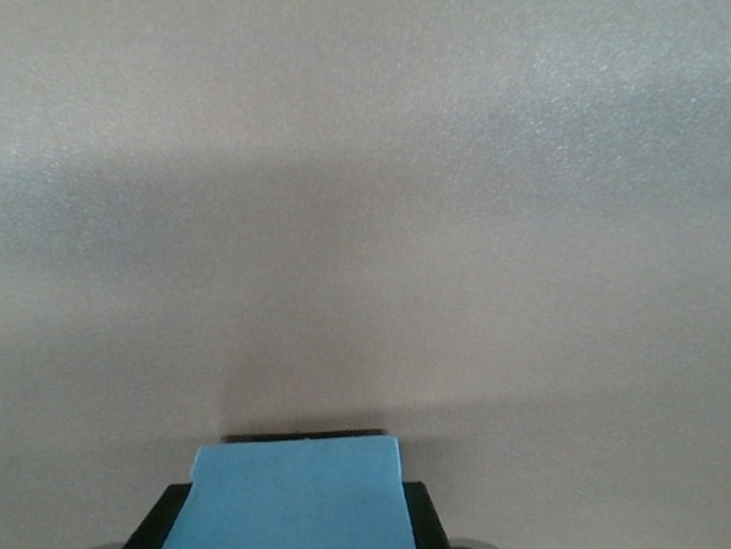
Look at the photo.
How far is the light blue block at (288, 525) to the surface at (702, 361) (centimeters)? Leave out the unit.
12.8
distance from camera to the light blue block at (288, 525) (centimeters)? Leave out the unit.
12.5
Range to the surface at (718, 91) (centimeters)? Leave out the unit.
15.3
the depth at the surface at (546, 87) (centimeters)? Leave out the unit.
15.2
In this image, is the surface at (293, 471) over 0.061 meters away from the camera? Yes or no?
yes
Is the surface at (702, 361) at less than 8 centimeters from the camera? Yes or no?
no
